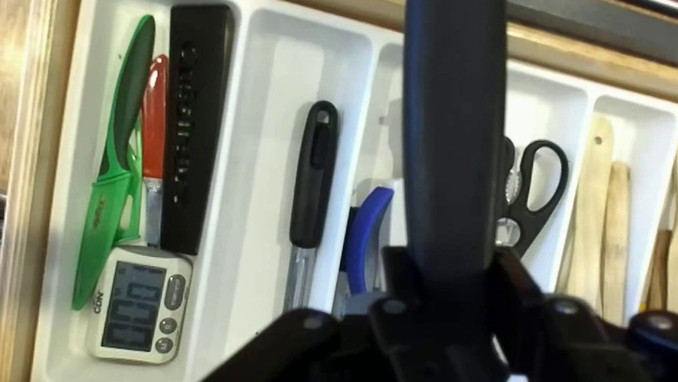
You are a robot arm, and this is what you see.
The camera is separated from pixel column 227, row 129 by 38 centimeters.
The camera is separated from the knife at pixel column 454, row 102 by 14 centimeters.
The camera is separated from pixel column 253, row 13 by 38 centimeters.
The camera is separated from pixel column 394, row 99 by 45 centimeters.
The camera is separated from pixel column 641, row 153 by 50 centimeters.
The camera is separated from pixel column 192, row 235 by 40 centimeters.
